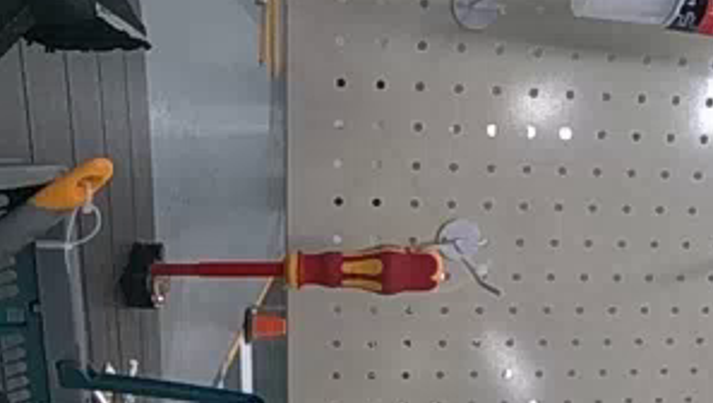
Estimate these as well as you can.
<question>depth of the point at (135, 85)
Give it in mm. Roughly is fine. Say it as you would aloud.</question>
<answer>eight hundred seventeen millimetres</answer>
<question>Any idea how far the point at (370, 63) is from the point at (378, 49), in mm? Roughly is fine. Say it as you would aloud.</question>
<answer>eleven millimetres</answer>
<question>Is the point at (378, 49) less than 200 millimetres out from the lens? Write 1 for yes and 0 for no.</question>
<answer>0</answer>
<question>Which is the closer of the two, the point at (370, 63) or the point at (37, 401)?</question>
<answer>the point at (37, 401)</answer>
<question>If you stretched a string from the point at (570, 365) straight to the point at (135, 85), how long would it be, in mm? Roughly is fine. Say it as you would aloud.</question>
<answer>seven hundred sixteen millimetres</answer>
<question>What is the depth value of the point at (570, 365), in mm? Roughly is fine. Say it as you would aloud.</question>
<answer>four hundred twenty-seven millimetres</answer>
<question>Let me know the depth of the point at (644, 281). Give it in mm. Roughly is fine. Say it as you would aloud.</question>
<answer>four hundred seventeen millimetres</answer>
